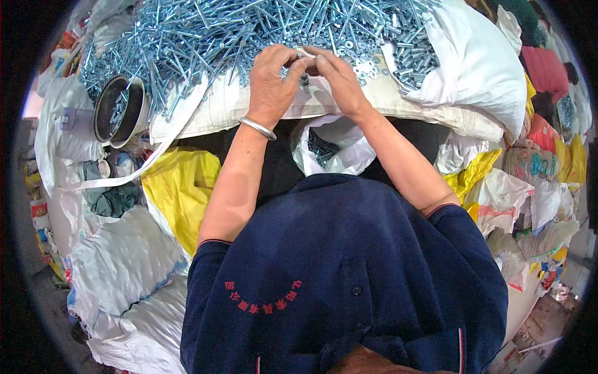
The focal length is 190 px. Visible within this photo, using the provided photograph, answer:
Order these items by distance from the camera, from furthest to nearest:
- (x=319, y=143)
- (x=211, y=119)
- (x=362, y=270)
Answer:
(x=319, y=143) > (x=211, y=119) > (x=362, y=270)

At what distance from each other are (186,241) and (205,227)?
10.38 inches

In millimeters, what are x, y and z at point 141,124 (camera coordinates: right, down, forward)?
(-442, -158, 342)

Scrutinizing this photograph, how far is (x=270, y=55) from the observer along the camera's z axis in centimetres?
21.6

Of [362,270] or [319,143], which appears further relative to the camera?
[319,143]

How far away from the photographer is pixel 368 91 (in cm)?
37.0

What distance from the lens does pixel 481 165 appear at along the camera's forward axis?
0.562 metres

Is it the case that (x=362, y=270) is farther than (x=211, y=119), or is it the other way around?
(x=211, y=119)

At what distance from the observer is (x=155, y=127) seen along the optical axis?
0.361 meters

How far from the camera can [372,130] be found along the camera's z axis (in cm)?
28.9

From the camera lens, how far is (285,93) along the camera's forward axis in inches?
9.54

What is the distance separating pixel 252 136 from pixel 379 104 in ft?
0.927

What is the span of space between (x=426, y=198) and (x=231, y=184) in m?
0.322

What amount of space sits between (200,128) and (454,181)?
93.1 centimetres

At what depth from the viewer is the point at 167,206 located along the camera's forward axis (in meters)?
0.440

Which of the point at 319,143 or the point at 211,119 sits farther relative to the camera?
the point at 319,143

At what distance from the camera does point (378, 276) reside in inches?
7.87

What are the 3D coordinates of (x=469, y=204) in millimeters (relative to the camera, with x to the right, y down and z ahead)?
(529, 64, 463)

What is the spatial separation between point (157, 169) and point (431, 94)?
30.75 inches

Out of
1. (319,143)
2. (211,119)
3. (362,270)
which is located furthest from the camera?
(319,143)

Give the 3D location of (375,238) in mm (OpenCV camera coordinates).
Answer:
(87, 69, 231)

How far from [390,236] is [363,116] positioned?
18.6 cm

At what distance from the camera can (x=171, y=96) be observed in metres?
0.350
